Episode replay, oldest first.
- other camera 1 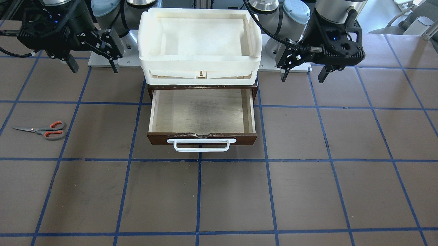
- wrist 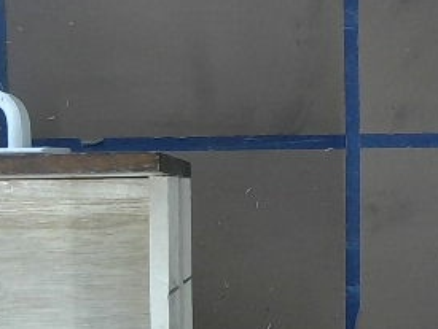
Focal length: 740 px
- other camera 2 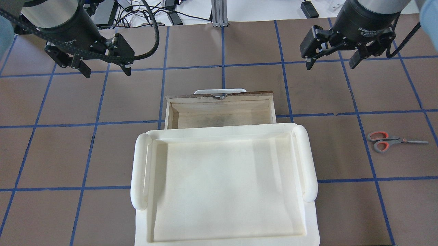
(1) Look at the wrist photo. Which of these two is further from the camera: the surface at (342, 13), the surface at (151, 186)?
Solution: the surface at (342, 13)
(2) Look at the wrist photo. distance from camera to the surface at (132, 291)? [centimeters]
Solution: around 40.1 centimetres
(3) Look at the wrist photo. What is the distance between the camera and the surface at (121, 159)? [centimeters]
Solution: around 33.7 centimetres
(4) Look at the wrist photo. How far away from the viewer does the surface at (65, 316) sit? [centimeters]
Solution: around 40.6 centimetres
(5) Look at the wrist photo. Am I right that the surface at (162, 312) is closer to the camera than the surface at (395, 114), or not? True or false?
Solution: true
